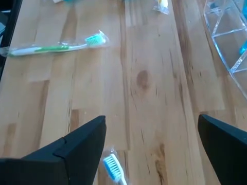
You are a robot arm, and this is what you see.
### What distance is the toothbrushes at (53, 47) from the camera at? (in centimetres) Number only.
30.5

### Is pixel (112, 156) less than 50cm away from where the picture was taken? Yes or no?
yes

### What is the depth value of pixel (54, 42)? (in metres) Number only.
0.319

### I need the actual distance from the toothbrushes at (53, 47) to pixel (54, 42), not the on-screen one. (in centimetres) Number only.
1.9

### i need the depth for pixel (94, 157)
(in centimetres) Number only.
8.6

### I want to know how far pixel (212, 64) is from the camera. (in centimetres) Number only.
23.8

